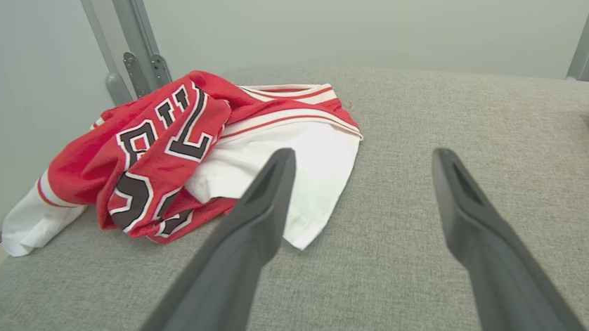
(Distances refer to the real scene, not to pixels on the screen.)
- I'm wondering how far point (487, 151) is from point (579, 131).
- about 10.3 cm
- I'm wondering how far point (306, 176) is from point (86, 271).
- about 15.6 cm
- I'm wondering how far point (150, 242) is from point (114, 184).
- about 4.7 cm
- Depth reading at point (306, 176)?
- about 24.9 cm
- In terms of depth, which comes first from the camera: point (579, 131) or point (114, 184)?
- point (114, 184)
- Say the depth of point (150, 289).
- about 23.0 cm
